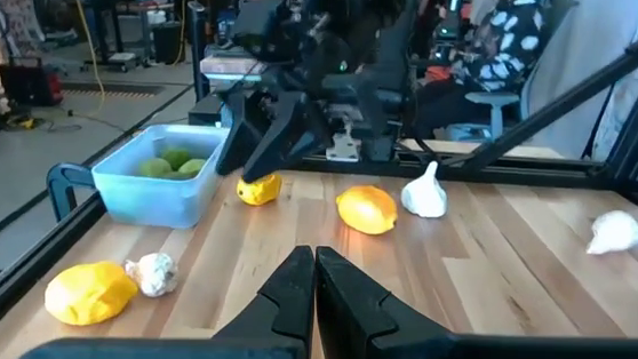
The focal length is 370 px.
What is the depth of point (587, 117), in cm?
268.9
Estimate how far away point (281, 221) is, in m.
0.46
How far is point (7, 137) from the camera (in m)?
3.04
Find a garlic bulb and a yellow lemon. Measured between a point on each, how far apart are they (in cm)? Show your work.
Garlic bulb: pixel (423, 193), depth: about 47.3 cm
Yellow lemon: pixel (365, 204), depth: about 43.0 cm
Offset in the image plane: about 8.5 cm
Depth offset = 47.3 - 43.0 = 4.3 cm
Distance = sqrt(offset in the image plane^2 + depth offset^2) = sqrt(8.5^2 + 4.3^2) = 9.5 cm
